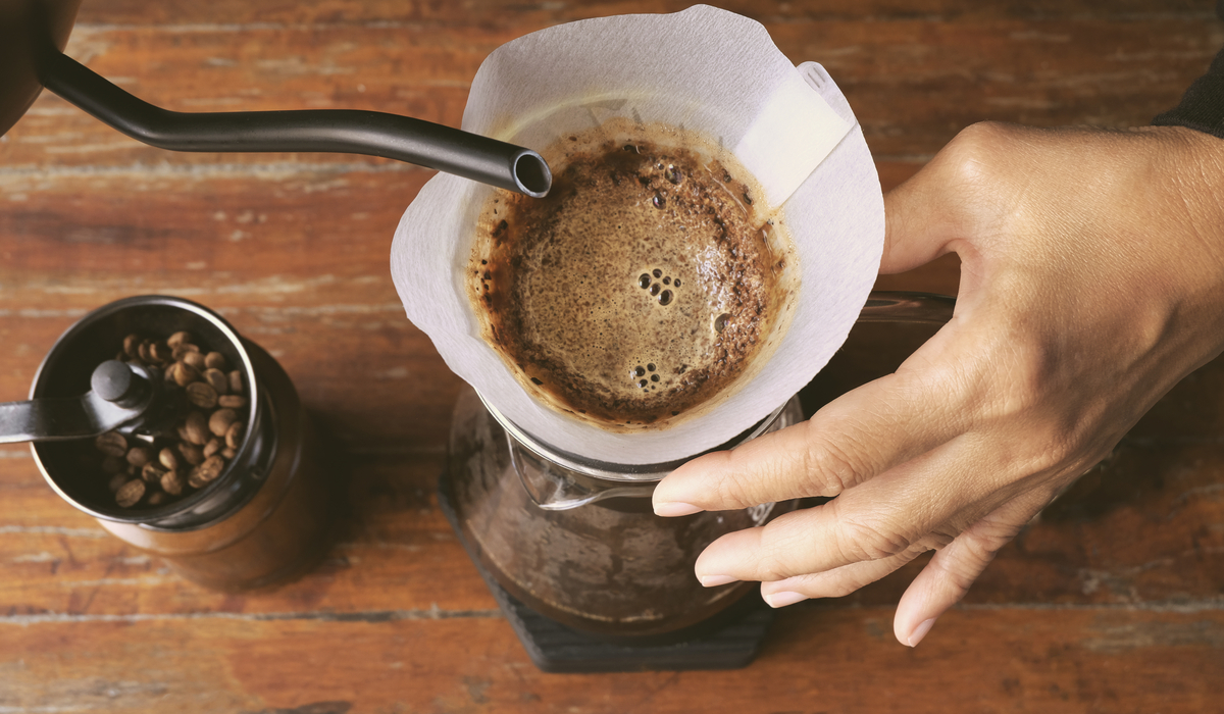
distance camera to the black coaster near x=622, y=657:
33.7 centimeters
